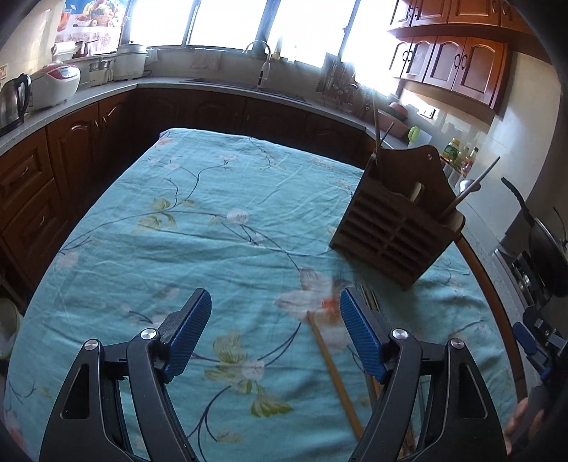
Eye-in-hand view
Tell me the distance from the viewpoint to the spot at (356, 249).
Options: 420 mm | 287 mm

287 mm

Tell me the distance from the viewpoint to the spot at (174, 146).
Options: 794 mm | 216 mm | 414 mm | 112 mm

414 mm

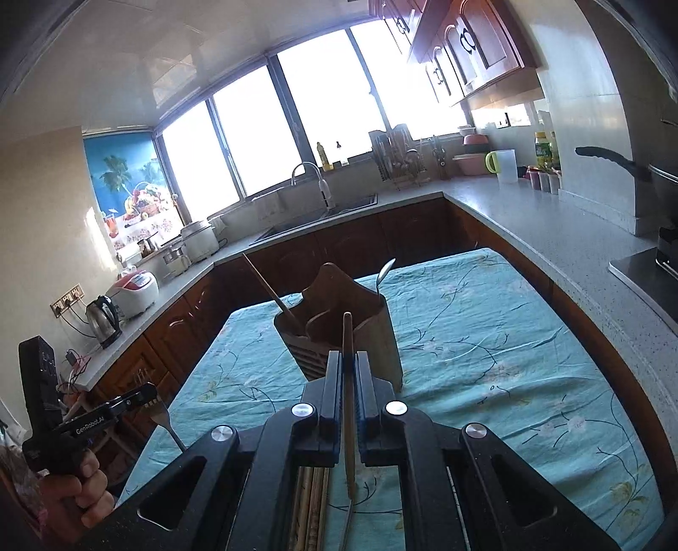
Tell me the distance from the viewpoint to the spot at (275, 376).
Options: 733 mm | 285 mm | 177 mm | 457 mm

457 mm

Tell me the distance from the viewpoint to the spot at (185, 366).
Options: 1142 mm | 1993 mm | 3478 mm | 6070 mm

1142 mm

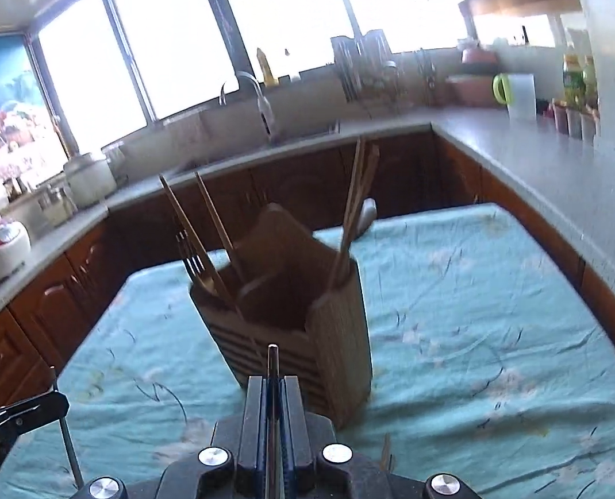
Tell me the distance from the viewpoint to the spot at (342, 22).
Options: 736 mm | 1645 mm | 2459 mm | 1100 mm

1645 mm

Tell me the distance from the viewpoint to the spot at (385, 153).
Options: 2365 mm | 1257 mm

1257 mm

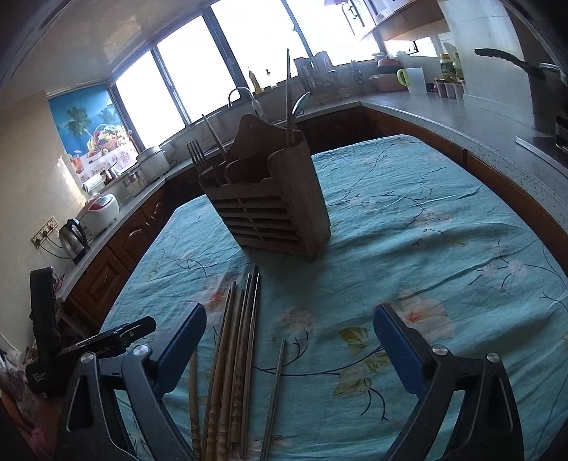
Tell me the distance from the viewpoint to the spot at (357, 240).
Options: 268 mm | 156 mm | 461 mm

268 mm

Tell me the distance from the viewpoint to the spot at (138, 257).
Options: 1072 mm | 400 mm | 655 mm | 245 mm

1072 mm

